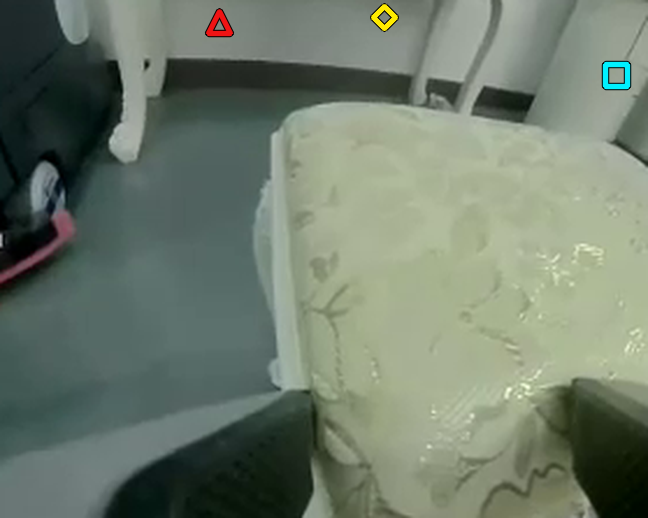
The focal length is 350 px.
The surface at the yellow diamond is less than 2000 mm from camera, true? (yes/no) yes
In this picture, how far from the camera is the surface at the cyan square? approximately 869 mm
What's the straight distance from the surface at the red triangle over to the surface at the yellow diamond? approximately 556 mm
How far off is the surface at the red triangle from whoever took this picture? approximately 997 mm
